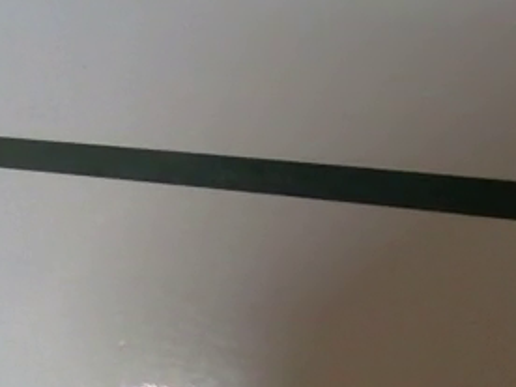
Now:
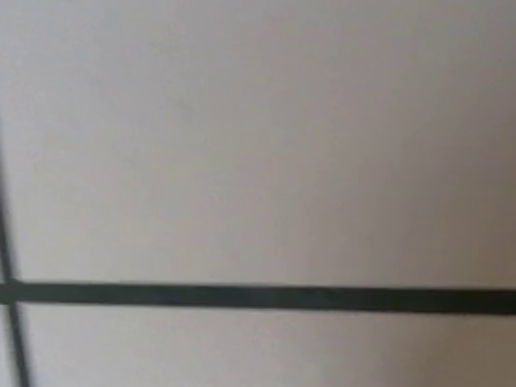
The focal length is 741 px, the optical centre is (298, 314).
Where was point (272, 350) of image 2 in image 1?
[178, 239]
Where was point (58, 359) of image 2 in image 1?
out of view
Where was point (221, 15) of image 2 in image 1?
out of view
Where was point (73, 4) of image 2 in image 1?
out of view
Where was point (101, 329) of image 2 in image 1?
out of view
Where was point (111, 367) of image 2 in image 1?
out of view
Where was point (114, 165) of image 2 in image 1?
out of view
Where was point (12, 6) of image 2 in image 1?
out of view
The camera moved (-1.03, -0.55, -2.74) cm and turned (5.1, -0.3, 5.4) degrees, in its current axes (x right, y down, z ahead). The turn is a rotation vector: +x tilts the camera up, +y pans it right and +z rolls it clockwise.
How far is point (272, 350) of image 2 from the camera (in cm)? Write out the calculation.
Same point in image 1: (178, 239)
Lens distortion: small
Without the rotation = (178, 239) rotated by (-5.1, 0.3, -5.4) degrees = (179, 317)
Shift in x = 179 - 272 = -93 px
Pixels from centre = 179 - 298 = -119 px
Depth = (focal length * move right - pixels from centre * move ahead) / shift = (741 * (-1.03) - (-119) * (-2.74)) / (-93) = (-763.23 - 326.06) / (-93) = -1089.29 / (-93) = 11.7 cm
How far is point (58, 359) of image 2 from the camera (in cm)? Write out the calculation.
Same point in image 1: out of view, so can't triangulate
Estimated depth ~ 13.2 cm
